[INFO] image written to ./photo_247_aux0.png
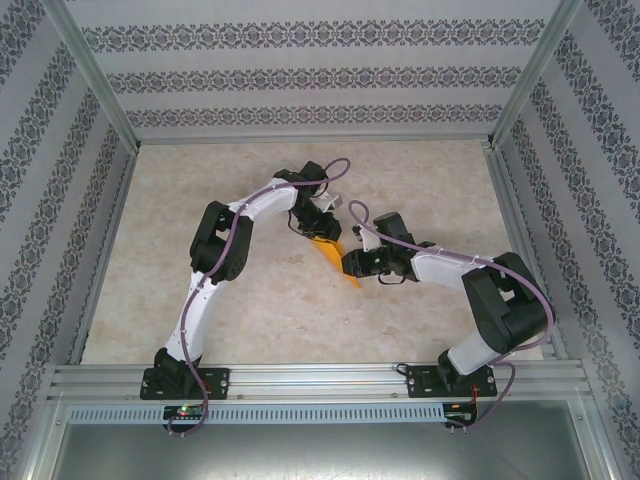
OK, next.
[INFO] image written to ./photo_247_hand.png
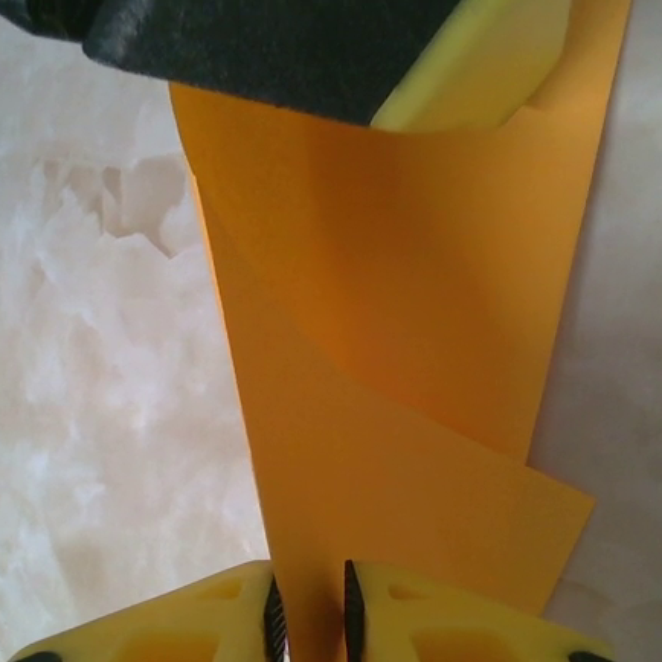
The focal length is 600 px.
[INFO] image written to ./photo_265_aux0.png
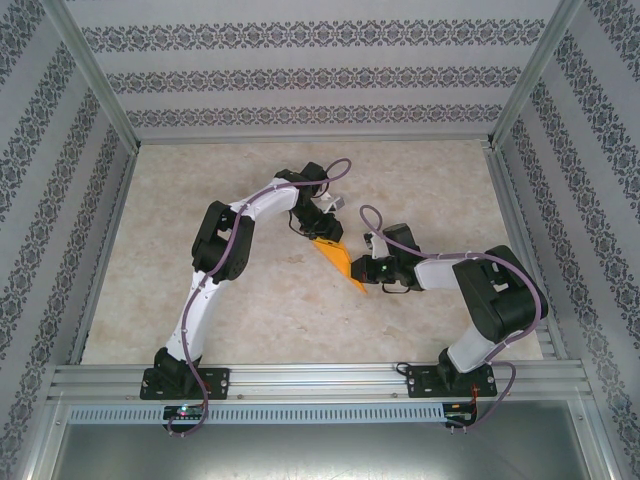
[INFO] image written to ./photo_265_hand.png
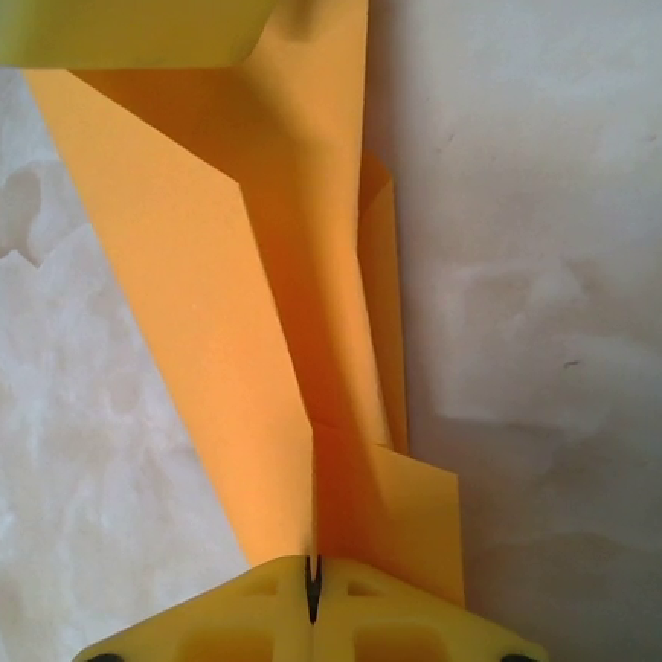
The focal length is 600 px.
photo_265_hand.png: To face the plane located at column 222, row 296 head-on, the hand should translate 16mm left and 38mm up.
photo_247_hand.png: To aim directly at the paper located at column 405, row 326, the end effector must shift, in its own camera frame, up.
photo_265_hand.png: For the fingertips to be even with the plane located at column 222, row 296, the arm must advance 30mm.
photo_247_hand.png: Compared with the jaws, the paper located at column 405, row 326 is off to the right.
